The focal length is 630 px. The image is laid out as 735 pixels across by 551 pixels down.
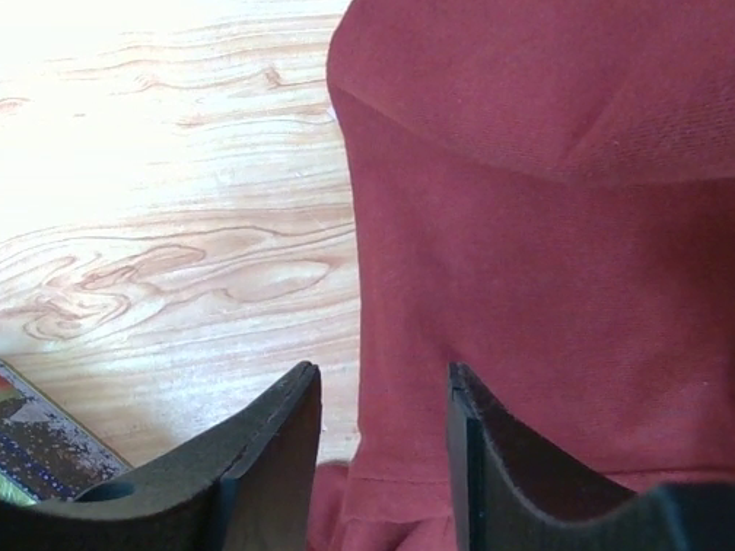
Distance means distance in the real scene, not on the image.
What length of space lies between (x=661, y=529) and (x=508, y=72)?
0.135 m

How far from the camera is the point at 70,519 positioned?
0.043m

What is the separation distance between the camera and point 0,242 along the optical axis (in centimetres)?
27.1

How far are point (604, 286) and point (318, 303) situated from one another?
4.84 inches

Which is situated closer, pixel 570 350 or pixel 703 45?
pixel 703 45

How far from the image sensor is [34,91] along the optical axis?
10.69 inches

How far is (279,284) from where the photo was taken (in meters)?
0.262

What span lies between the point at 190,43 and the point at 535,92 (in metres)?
0.177

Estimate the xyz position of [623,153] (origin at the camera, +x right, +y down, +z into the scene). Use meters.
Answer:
(0.048, -0.023, 0.115)

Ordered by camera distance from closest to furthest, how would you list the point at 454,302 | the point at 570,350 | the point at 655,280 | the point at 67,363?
1. the point at 655,280
2. the point at 570,350
3. the point at 454,302
4. the point at 67,363

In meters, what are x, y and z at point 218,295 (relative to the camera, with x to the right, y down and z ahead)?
(-0.061, 0.008, 0.264)

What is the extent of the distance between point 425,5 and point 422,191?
58mm

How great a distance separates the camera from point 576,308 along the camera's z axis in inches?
7.10

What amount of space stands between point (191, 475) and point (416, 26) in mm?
152

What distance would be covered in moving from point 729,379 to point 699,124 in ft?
0.271

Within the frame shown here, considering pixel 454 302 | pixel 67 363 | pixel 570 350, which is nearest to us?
pixel 570 350

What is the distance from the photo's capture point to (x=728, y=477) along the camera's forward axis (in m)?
0.160

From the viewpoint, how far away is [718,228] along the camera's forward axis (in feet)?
0.452

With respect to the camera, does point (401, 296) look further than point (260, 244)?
No

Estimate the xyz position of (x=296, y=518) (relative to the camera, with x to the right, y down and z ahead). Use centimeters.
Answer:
(-1.3, 4.4, 11.3)

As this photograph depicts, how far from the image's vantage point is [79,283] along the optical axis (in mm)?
268

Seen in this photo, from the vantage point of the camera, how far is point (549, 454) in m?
0.088

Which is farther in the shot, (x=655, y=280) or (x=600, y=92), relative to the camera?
(x=655, y=280)
